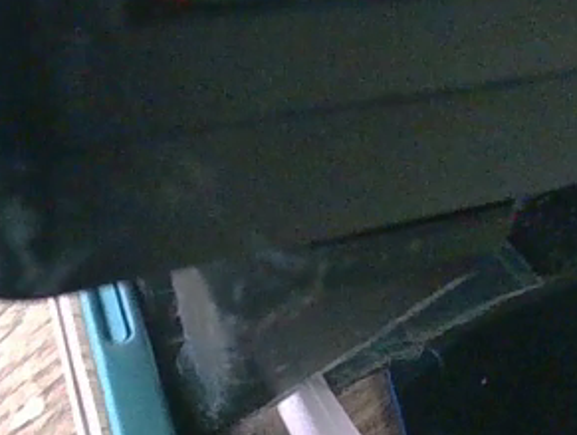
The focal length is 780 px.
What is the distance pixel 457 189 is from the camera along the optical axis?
42 millimetres

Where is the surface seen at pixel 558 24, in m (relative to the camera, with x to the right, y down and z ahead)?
(0.012, -0.009, 0.038)

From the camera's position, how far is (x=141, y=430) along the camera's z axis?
0.094m

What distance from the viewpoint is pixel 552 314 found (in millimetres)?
143

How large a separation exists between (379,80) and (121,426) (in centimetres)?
7.2

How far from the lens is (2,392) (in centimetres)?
19.0

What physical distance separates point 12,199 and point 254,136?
10 millimetres

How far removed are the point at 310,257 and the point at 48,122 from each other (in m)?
0.019

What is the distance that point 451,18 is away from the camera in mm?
34

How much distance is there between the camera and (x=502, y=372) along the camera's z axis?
14.1 centimetres

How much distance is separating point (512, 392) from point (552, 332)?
0.041ft

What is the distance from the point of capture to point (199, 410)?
0.326 ft

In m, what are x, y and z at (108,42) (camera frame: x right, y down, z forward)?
(-0.006, -0.006, 0.026)

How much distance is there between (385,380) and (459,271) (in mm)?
107

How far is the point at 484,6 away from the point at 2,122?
0.067 ft

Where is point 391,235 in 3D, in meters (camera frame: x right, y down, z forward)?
(0.006, 0.001, 0.044)

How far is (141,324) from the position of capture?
10.5cm

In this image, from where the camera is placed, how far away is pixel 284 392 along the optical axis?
79mm
